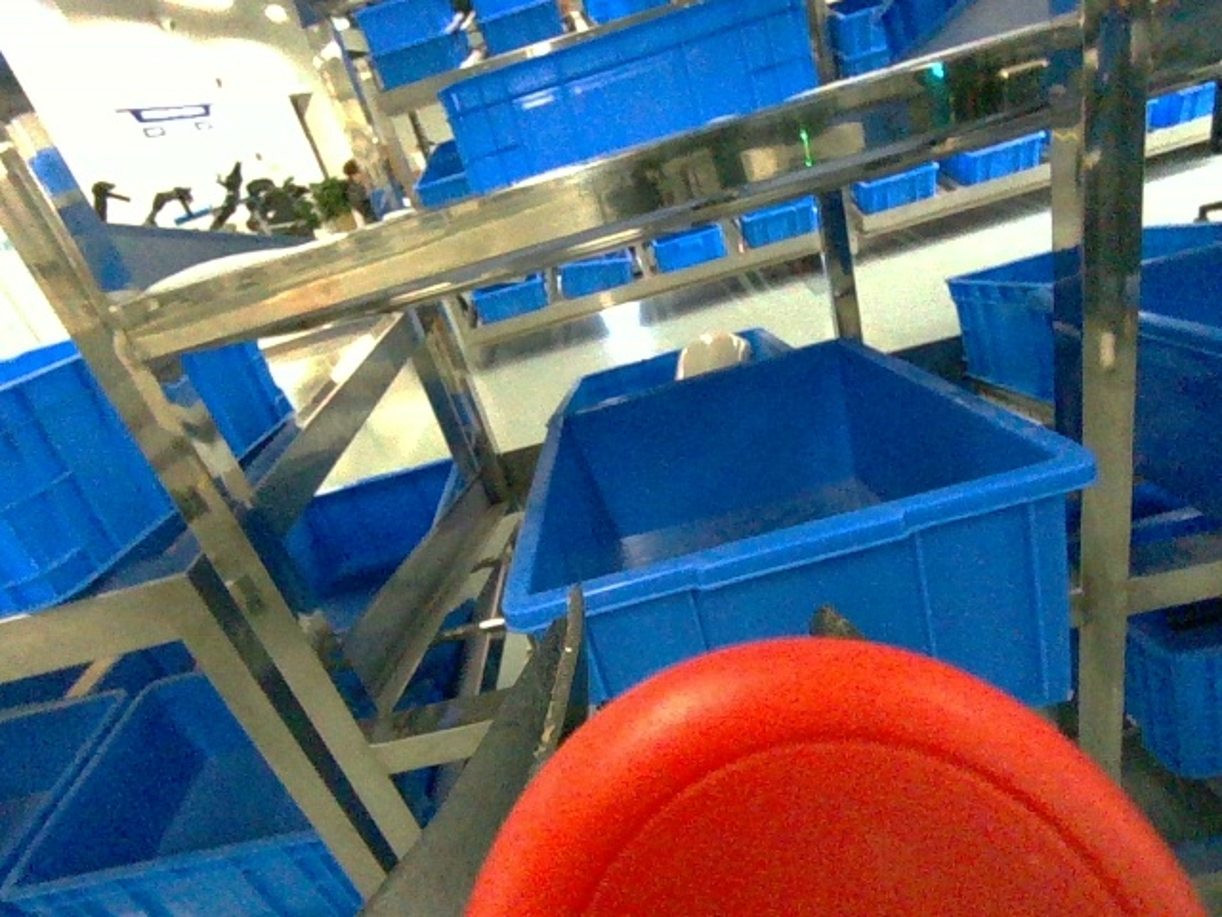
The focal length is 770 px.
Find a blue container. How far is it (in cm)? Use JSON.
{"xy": [927, 543], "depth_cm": 43.7}
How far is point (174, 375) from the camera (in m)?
0.550
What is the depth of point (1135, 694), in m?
0.911
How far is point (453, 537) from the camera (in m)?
1.106
